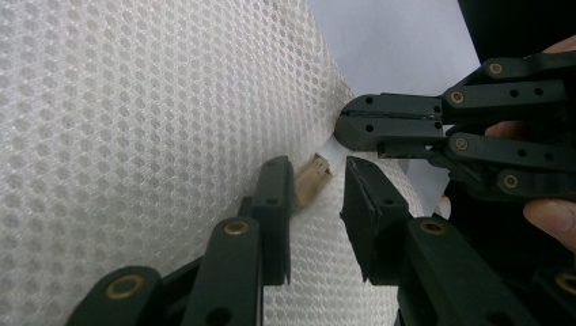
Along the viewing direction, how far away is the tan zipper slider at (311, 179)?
Looks like 11.7 centimeters.
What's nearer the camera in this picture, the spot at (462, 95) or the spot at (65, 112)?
The spot at (65, 112), it seems.
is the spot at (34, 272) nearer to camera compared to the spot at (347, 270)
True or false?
True.
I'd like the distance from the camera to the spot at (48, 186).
About 6.8 centimeters.
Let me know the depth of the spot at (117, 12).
Approximately 8.3 centimeters.
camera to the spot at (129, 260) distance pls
I'd say 7.7 centimeters.
